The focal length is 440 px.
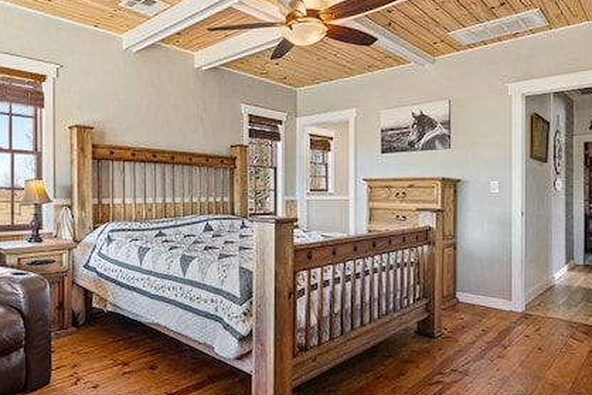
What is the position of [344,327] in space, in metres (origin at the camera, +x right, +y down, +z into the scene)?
(0.26, 0.74, 2.55)

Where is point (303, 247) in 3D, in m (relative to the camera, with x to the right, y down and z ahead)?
(0.03, 0.24, 2.15)

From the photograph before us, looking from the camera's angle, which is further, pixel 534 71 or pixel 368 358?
pixel 534 71

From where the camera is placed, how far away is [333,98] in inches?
225

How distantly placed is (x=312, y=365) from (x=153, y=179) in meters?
2.68

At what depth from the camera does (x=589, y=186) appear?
842cm

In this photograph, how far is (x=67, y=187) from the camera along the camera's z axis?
11.8 feet

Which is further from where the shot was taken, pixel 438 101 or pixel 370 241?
pixel 438 101

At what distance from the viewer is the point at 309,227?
6.52 meters

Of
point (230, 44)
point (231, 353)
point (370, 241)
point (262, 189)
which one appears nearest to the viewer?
point (231, 353)

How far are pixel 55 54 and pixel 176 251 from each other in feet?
7.15

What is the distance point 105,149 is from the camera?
147 inches

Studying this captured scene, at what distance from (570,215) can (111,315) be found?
6.93 metres

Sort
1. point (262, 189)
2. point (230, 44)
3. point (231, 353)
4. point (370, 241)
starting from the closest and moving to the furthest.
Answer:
point (231, 353) < point (370, 241) < point (230, 44) < point (262, 189)

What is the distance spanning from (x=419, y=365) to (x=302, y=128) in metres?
3.82

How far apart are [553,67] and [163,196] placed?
3.81 meters

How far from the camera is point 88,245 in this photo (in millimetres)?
3317

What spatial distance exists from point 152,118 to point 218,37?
104cm

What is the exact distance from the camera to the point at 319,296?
2296 mm

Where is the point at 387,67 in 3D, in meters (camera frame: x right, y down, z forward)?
(1.01, -1.49, 5.16)

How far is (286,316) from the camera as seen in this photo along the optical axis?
6.64 ft

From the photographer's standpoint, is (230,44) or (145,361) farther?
(230,44)

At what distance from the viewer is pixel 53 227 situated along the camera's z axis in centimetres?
351
